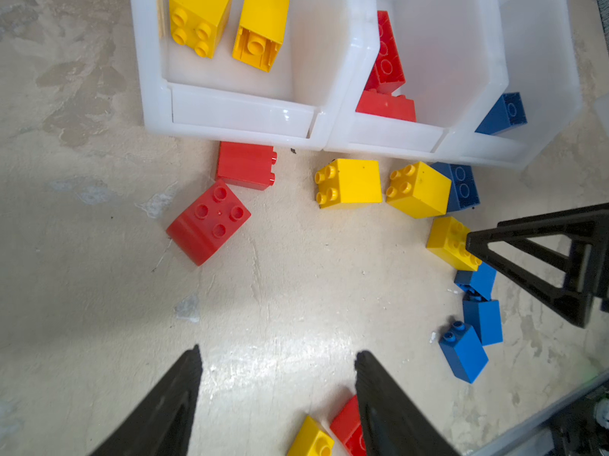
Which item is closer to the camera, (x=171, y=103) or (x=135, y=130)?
(x=171, y=103)

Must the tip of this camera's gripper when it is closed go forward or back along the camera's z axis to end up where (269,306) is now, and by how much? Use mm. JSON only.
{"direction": "forward", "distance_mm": 94}

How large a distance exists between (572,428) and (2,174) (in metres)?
0.56

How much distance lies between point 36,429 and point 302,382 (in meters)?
0.16

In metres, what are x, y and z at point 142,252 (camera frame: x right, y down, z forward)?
(-0.106, 0.015, 0.158)

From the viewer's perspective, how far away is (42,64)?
14.2cm

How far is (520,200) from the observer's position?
0.33m

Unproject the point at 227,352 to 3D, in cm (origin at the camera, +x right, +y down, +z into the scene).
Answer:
(-5.4, 8.1, 17.4)

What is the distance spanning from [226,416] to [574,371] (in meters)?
0.42

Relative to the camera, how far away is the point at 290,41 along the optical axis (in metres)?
0.21

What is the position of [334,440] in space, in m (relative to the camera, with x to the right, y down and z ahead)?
(0.022, 0.152, 0.201)

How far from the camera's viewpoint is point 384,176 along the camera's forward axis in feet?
0.81

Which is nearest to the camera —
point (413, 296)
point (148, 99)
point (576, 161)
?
point (148, 99)

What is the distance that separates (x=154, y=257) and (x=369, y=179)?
0.16 metres

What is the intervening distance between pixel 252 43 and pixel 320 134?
0.08 metres

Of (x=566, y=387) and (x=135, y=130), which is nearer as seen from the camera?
(x=135, y=130)

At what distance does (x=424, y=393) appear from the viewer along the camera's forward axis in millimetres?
243

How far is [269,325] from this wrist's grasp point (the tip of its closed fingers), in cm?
9.6

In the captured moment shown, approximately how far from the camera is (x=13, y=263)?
0.425 feet

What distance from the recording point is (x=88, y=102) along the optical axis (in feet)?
0.50

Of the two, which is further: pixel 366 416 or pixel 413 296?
pixel 413 296

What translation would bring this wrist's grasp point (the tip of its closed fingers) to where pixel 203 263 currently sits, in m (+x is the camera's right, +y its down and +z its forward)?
(-0.059, -0.026, 0.068)

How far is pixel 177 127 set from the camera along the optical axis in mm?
141

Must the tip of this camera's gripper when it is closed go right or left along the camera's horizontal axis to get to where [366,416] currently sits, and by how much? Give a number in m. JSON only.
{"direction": "right", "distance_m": 0.029}

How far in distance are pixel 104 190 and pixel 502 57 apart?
0.973 feet

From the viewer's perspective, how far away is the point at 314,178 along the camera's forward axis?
21.6 cm

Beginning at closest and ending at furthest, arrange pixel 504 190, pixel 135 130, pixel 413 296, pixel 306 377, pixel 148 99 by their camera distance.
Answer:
pixel 148 99 < pixel 135 130 < pixel 306 377 < pixel 413 296 < pixel 504 190
